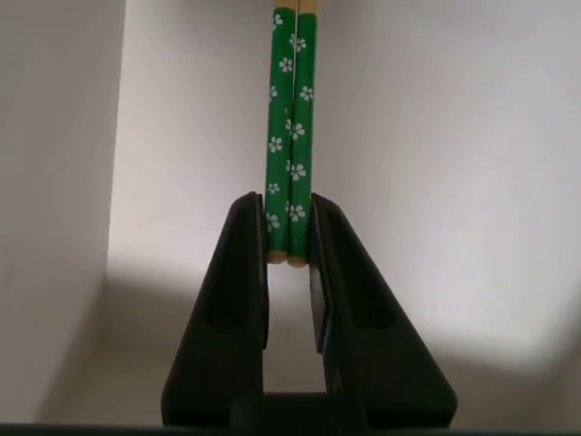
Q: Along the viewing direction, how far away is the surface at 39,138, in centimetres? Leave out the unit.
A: 14
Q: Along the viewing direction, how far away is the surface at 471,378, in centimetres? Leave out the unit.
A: 29
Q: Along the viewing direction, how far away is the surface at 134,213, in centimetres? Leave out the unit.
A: 24
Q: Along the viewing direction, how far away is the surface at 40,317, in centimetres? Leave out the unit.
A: 17
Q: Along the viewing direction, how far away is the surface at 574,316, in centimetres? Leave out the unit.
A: 26
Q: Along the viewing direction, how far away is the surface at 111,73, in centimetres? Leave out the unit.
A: 19
